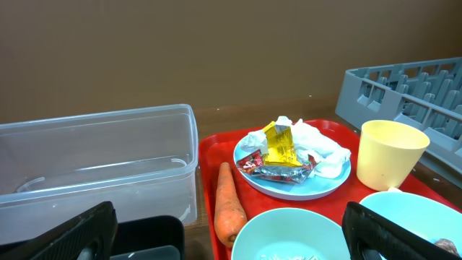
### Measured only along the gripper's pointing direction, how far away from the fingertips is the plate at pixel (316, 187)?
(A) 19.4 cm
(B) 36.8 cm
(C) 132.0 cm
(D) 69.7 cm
(A)

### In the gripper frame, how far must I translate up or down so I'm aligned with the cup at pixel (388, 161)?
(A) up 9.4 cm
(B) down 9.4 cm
(B)

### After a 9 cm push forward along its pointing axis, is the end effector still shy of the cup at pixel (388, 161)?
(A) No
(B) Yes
(B)

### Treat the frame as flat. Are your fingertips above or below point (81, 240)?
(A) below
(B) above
(B)

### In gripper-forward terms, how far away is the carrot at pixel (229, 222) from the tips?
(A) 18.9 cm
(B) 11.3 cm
(B)

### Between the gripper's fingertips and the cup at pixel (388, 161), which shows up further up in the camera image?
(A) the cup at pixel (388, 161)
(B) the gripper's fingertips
(A)

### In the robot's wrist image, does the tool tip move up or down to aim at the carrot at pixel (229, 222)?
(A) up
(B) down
(B)

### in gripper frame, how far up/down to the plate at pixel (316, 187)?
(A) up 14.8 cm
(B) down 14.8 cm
(B)

